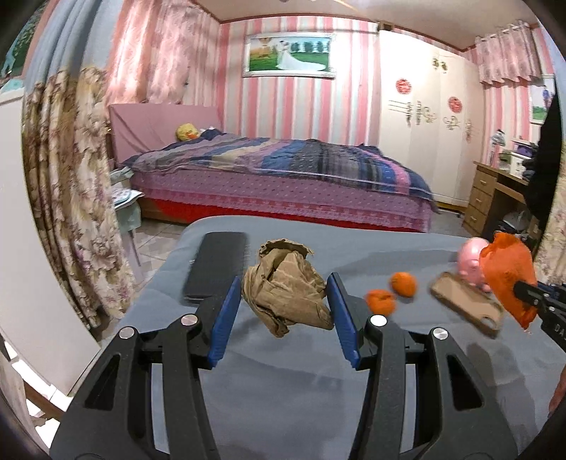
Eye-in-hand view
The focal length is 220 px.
1. For the black phone at x=217, y=265 and the spot at pixel x=344, y=70, which is farther from the camera?
The spot at pixel x=344, y=70.
2. Relative to the bed at x=283, y=176, how far back does the spot at pixel x=284, y=53 sit?
1.260 m.
3. From this vantage point, how far off is the grey table at x=318, y=381?
0.165 m.
4. How far does the camera sit from the spot at pixel x=350, y=261?
0.327 m.
5. Estimate the distance from the camera to the spot at pixel x=303, y=279.
0.113 m.
6. Along the camera's depth axis, how much farther is the spot at pixel x=182, y=76 than the spot at pixel x=356, y=359?
1.871 m.
7. I'm checking: the crumpled brown paper ball at x=286, y=288 further than 0.2 m from the camera?
Nope.
